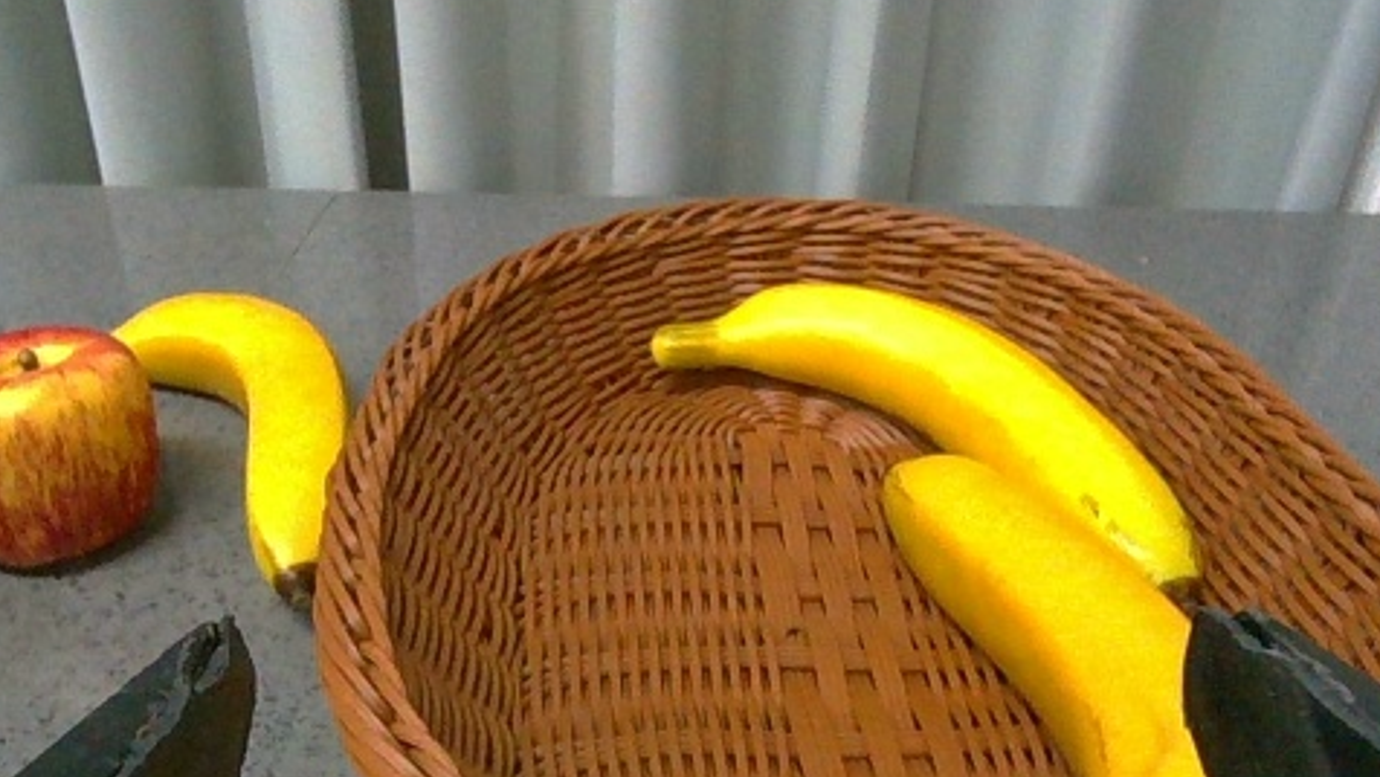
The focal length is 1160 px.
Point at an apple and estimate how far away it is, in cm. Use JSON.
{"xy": [30, 416], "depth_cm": 33.1}
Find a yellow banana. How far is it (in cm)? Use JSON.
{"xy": [900, 355], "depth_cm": 38.9}
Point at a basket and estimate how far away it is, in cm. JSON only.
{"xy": [650, 691], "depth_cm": 29.6}
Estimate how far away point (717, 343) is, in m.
0.411
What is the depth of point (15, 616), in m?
0.336
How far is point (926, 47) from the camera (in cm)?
62.4
